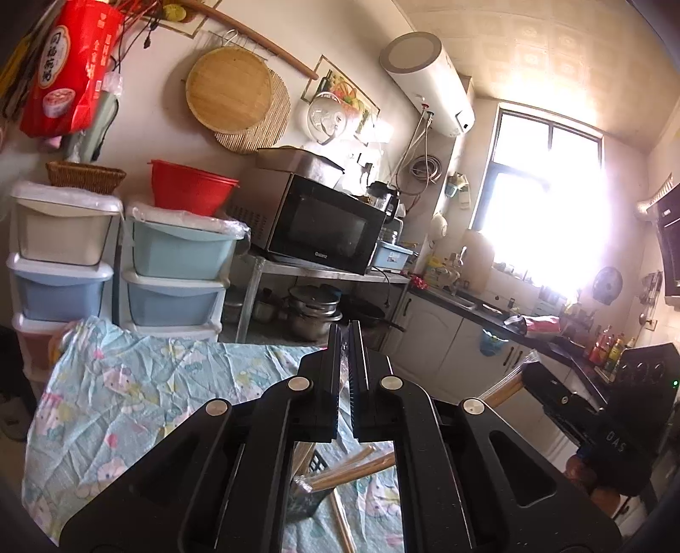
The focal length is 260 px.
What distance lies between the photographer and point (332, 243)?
34.98 inches

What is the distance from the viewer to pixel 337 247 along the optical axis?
0.902m

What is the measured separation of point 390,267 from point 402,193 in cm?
68.4

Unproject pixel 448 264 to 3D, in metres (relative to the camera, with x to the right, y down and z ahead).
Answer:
(0.852, -0.053, 1.931)

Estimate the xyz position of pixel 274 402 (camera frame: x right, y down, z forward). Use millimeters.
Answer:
(-18, 37, 66)

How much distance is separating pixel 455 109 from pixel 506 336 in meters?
1.517

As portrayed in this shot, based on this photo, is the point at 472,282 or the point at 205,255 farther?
the point at 472,282

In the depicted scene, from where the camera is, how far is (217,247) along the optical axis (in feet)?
2.140

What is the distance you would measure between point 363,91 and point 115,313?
1.578 meters

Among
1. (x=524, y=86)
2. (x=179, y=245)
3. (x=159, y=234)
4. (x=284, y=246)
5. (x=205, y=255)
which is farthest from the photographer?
(x=524, y=86)

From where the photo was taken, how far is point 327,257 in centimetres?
89.3

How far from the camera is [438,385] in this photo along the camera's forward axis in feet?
4.960

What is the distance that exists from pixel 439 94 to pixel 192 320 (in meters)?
1.752

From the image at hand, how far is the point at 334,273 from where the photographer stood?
101.2 centimetres

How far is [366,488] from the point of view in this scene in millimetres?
325

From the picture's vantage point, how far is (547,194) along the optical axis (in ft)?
5.459

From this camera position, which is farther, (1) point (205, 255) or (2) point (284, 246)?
(2) point (284, 246)
